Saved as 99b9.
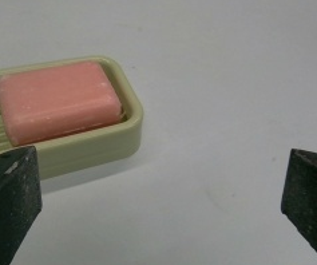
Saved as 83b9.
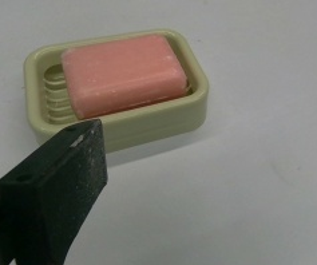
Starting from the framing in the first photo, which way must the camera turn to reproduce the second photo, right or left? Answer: left
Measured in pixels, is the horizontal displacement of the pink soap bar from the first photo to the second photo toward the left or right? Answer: right
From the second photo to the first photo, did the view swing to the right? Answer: yes
